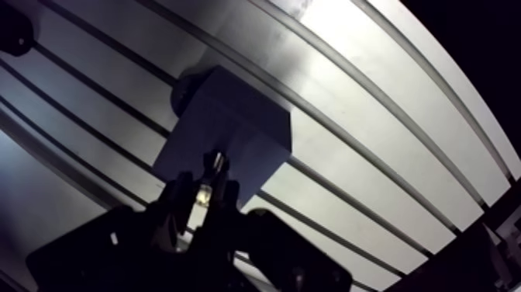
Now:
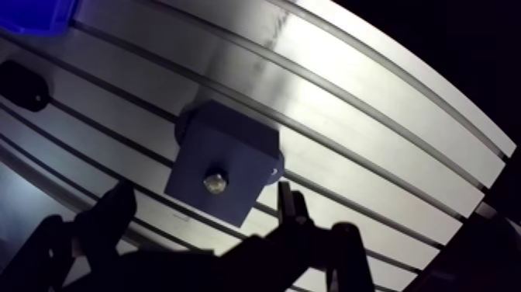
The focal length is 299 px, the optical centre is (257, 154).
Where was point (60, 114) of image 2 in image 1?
[44, 62]
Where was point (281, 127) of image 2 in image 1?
[292, 108]
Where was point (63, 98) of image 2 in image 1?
[49, 43]
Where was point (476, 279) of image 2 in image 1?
[443, 278]
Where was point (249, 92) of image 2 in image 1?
[263, 63]
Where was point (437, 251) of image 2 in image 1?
[426, 258]
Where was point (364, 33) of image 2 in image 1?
[403, 22]
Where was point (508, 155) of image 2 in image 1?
[515, 178]
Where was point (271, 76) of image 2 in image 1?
[291, 49]
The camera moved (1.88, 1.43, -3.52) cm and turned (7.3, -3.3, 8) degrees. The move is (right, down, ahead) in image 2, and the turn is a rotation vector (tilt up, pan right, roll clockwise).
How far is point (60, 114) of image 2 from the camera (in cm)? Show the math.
In image 1: (44, 62)
Lens distortion: too large to triangulate
Depth by eye: about 30.3 cm
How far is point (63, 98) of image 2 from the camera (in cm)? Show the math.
In image 1: (49, 43)
Lens distortion: too large to triangulate
Depth by eye: about 29.4 cm
